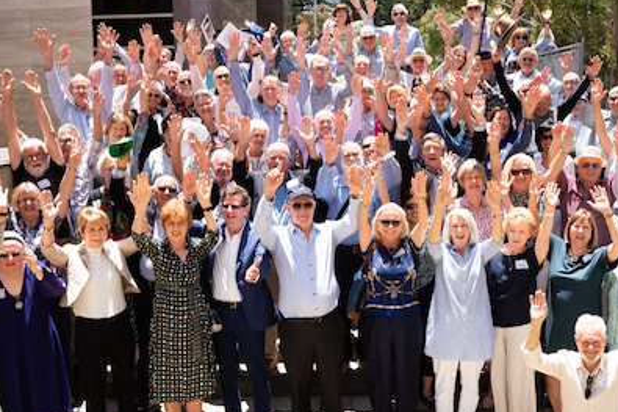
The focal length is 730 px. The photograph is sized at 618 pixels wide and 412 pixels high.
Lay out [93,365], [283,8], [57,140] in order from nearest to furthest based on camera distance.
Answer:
[93,365]
[57,140]
[283,8]

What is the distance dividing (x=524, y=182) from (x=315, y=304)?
82.8 inches

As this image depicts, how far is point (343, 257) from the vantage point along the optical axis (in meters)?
6.39

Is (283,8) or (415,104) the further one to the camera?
(283,8)

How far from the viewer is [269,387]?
608 centimetres

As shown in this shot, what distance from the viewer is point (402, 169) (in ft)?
22.6

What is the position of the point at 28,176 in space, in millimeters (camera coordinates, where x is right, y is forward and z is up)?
(-2439, 6510, 258)

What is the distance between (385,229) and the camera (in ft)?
18.1

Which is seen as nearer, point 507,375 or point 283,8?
point 507,375

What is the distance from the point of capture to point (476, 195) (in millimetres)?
6059

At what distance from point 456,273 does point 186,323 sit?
2089mm

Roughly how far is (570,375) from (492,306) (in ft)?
3.06

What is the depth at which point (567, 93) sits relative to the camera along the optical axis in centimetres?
838

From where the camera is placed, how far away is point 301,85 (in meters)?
9.07

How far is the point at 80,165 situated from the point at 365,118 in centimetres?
301

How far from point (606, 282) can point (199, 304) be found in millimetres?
3147

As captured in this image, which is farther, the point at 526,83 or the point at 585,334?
the point at 526,83

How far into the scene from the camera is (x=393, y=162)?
261 inches

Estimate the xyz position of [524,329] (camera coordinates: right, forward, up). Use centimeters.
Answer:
(168, 561, -96)

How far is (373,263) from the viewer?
5632 millimetres

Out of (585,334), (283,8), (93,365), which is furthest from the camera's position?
(283,8)

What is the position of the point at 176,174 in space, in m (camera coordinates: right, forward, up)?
(-1.21, 6.73, 0.28)

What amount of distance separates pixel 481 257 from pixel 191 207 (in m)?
2.38
